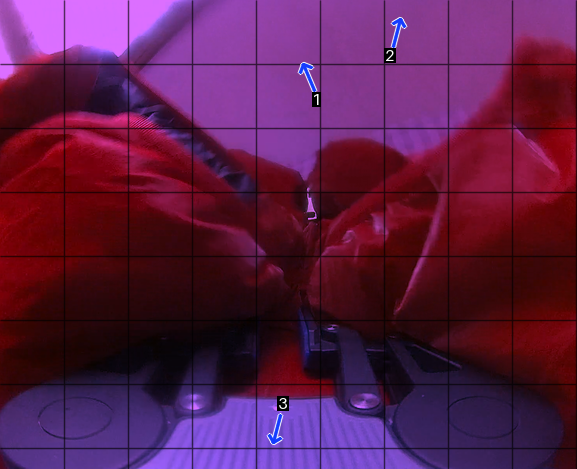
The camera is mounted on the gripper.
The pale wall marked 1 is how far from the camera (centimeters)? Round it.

approx. 37 centimeters

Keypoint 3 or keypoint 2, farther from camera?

keypoint 2

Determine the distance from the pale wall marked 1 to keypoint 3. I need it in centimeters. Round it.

approx. 43 centimeters

